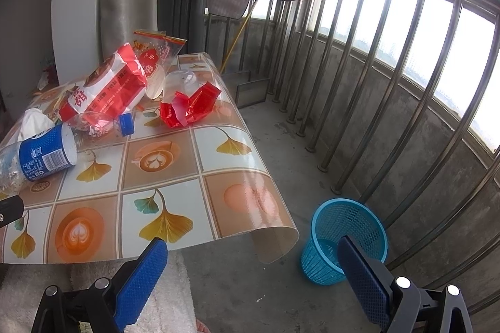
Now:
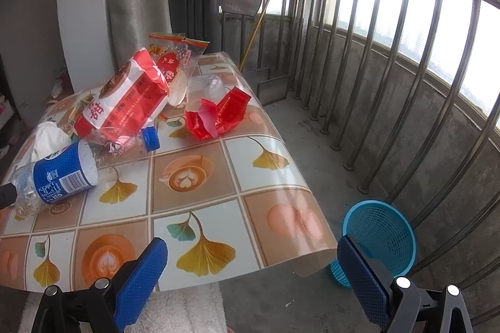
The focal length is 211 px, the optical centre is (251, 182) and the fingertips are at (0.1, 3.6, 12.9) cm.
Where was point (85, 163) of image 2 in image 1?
[67, 142]
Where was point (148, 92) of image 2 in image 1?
[128, 83]
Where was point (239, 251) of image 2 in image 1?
[196, 223]
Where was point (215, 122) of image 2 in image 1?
[186, 113]
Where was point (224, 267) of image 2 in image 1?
[182, 237]
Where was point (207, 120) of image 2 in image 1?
[179, 111]
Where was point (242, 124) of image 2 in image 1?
[210, 115]
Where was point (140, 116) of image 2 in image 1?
[119, 105]
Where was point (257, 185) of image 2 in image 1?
[219, 167]
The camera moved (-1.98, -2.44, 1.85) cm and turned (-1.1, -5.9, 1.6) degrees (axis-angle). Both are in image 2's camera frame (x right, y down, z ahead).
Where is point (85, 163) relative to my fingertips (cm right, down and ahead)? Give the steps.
Match in image 1: (67, 142)
Lens distortion: too large to triangulate
Depth by eye ≈ 18.5 cm
Right of the camera ≈ -19.1 cm
Down from the camera ≈ -2.1 cm
From the fingertips = (right, down, depth) − fingertips = (-19.1, -2.1, 18.5) − (0.1, 3.6, 12.9) = (-19.2, -5.7, 5.6) cm
If I closed now, would that point be between the fingertips? no
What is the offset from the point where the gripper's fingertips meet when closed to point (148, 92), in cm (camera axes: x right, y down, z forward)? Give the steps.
Match in image 1: (128, 83)
Lens distortion: too large to triangulate
Depth by eye ≈ 26.0 cm
Right of the camera ≈ -15.0 cm
Down from the camera ≈ -13.1 cm
From the fingertips = (right, down, depth) − fingertips = (-15.0, -13.1, 26.0) − (0.1, 3.6, 12.9) = (-15.1, -16.7, 13.1) cm
If I closed now, would that point be between the fingertips? no
